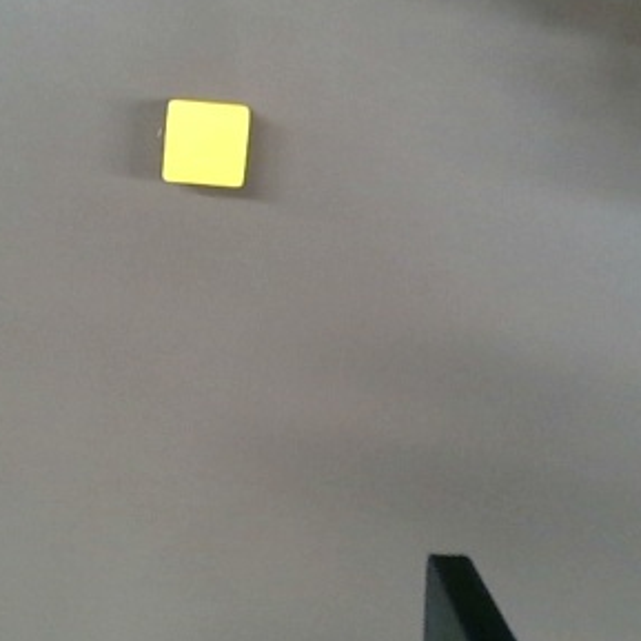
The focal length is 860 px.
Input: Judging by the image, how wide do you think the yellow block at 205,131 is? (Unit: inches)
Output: Approximately 2.0in.
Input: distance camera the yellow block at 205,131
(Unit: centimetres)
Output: Approximately 52.2cm.
